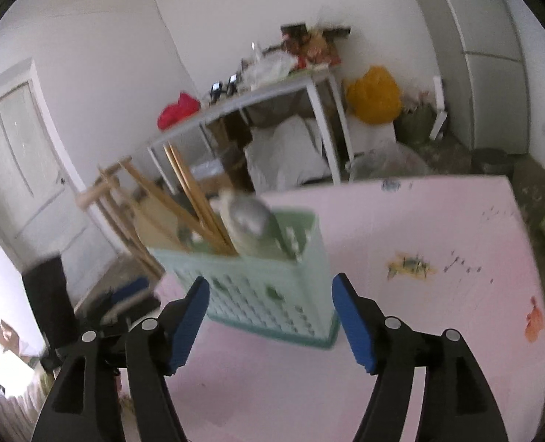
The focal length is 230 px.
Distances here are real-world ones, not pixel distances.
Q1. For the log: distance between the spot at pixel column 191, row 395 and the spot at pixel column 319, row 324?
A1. ~182 mm

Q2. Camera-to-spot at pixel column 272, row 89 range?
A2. Close to 775 mm.

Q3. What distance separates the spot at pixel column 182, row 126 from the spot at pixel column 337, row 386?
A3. I get 1230 mm.

